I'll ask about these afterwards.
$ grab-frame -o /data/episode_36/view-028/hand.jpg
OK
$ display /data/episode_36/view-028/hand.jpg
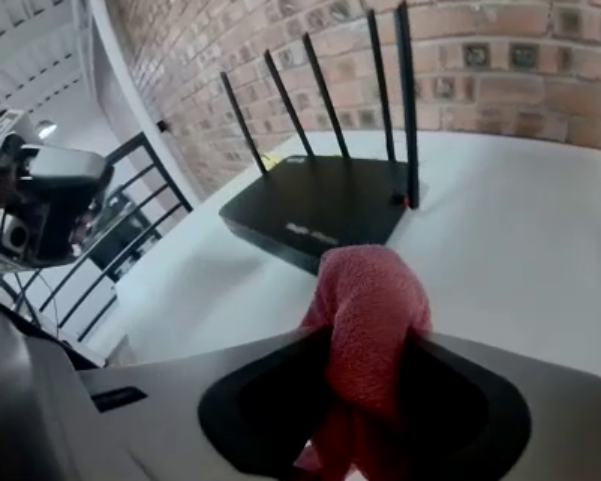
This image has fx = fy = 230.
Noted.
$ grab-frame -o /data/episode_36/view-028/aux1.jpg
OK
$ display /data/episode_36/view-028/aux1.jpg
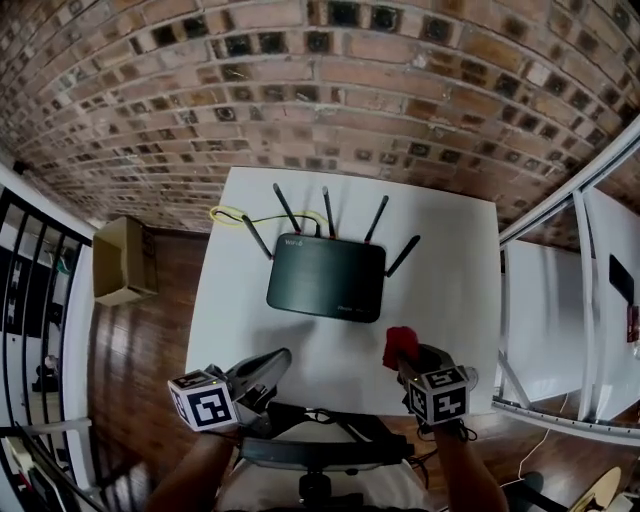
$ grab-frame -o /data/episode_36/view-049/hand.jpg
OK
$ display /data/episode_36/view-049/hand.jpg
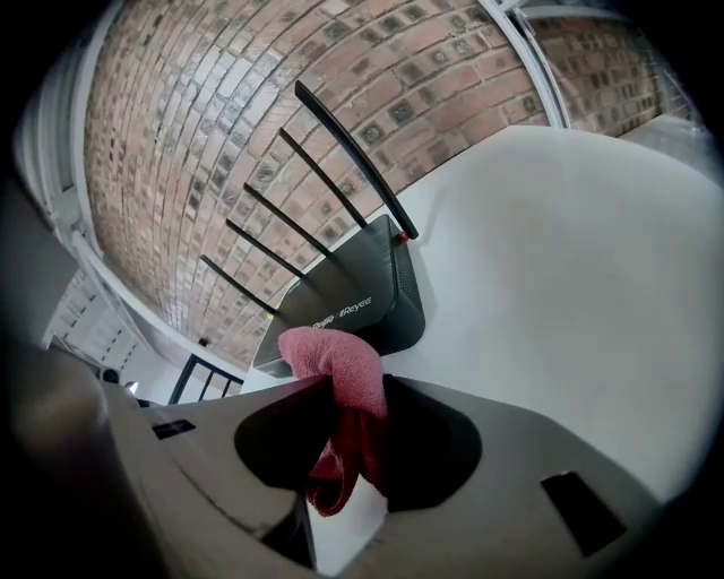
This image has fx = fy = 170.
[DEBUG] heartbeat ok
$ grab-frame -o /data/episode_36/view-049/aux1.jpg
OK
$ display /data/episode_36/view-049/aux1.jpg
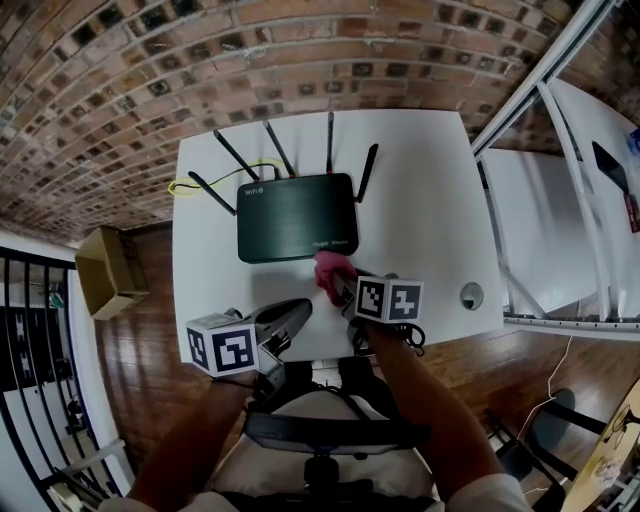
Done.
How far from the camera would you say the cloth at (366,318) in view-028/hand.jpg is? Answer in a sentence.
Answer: I'd estimate 8.8 cm.
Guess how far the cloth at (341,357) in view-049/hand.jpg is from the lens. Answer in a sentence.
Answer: The camera is 9.6 cm from the cloth at (341,357) in view-049/hand.jpg.
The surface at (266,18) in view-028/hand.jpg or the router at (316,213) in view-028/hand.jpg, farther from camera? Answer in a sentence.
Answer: I think the surface at (266,18) in view-028/hand.jpg.
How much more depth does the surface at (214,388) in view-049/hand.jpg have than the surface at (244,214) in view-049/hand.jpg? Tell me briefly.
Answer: By about 72.1 cm.
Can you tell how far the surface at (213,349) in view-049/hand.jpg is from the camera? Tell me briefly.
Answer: Maybe 135.7 cm.
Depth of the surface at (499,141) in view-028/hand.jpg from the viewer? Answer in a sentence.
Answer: It's 27.4 cm away.
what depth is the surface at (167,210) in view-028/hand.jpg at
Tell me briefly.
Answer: About 185.3 cm from the camera.
